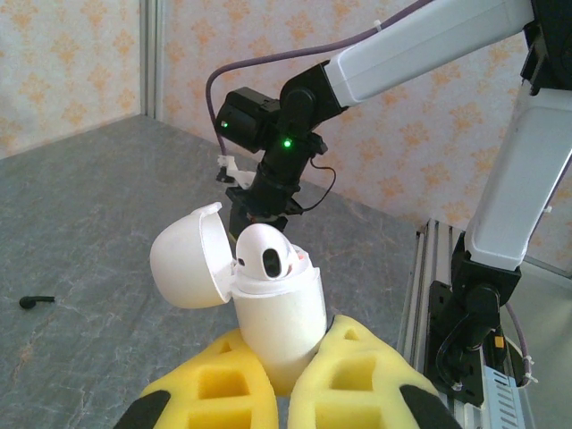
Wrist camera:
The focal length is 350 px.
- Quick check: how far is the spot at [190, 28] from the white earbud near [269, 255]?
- about 83 centimeters
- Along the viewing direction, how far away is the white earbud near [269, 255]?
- about 7 centimeters
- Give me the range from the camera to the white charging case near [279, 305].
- about 7 centimeters
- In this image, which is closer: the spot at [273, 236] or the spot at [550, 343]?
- the spot at [273, 236]
